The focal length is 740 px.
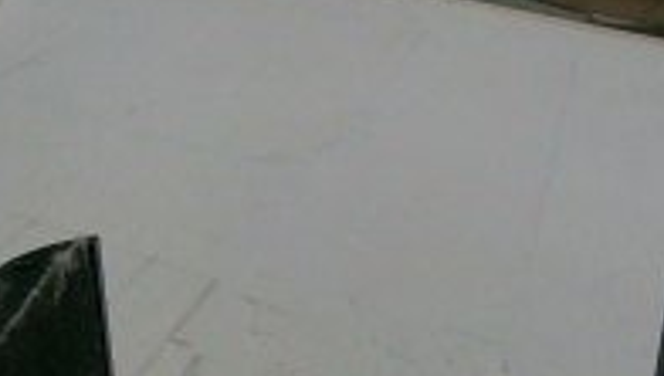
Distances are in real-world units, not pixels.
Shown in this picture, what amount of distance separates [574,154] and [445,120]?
4.8 centimetres

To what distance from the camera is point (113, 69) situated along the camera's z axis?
0.293m

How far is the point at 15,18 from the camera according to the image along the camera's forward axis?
1.080ft

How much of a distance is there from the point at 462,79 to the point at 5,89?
18.1 centimetres

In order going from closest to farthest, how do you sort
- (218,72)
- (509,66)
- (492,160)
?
1. (492,160)
2. (218,72)
3. (509,66)

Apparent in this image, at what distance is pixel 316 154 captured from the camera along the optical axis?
0.251 m

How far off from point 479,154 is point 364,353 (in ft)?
0.363

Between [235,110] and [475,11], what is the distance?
170mm

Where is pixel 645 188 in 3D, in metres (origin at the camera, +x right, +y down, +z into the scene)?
(0.106, 0.000, 0.253)

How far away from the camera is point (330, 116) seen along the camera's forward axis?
27.6 centimetres

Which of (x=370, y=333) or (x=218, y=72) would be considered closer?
(x=370, y=333)

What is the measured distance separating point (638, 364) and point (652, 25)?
232.5 cm

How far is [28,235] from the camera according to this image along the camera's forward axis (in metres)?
0.200

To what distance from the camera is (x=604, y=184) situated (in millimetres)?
253

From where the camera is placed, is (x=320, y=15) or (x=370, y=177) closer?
(x=370, y=177)

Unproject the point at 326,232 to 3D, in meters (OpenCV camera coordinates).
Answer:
(-0.002, 0.013, 0.214)

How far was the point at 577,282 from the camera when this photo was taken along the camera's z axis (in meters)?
0.206

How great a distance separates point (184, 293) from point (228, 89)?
0.119 metres

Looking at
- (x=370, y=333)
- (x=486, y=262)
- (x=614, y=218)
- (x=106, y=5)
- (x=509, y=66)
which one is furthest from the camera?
(x=106, y=5)

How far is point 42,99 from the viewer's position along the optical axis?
0.268m

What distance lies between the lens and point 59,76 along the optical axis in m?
0.285

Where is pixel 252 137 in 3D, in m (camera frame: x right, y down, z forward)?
(-0.028, -0.017, 0.258)
